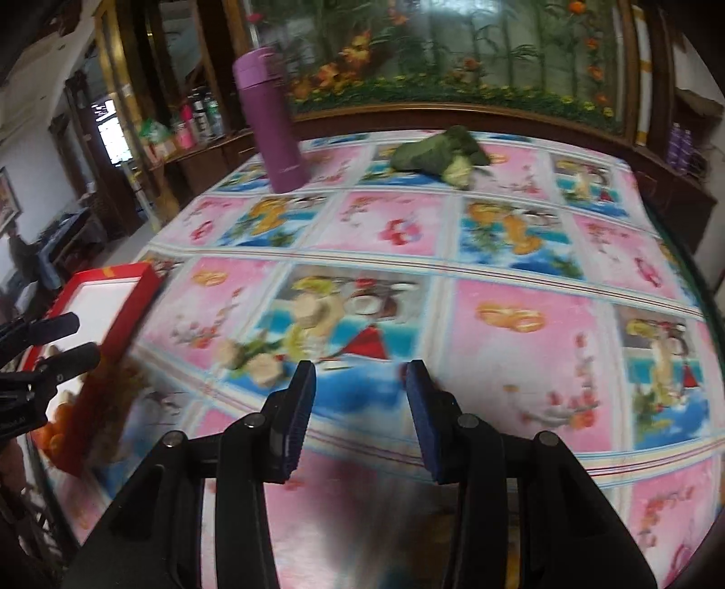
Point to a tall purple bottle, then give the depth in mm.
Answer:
(272,123), 314 mm

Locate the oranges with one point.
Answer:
(59,422)

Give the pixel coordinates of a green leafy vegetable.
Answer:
(440, 154)

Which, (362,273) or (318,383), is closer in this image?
(318,383)

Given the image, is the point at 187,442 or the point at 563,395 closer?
the point at 187,442

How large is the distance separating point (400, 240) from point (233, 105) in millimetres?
1579

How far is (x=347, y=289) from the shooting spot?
0.224 metres

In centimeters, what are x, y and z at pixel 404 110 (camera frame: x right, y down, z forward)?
(18.7, -77.9, 95.5)

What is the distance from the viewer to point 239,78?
261 mm

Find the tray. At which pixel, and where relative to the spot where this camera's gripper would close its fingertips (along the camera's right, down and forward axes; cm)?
(136, 295), offset (-24.8, -4.1, 10.7)

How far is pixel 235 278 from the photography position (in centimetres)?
26.3

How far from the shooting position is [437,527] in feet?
0.330

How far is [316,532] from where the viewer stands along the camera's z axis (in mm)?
106

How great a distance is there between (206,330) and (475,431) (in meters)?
0.225

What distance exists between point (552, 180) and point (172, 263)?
0.551 m

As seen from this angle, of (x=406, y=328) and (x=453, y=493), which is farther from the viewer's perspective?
(x=406, y=328)

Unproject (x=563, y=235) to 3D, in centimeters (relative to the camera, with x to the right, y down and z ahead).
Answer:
(21.6, -6.7, 23.2)

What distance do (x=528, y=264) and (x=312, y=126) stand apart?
4.154 ft

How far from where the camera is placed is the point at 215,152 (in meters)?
1.208

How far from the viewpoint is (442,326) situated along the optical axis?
0.607 ft

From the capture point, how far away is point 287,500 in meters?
0.120
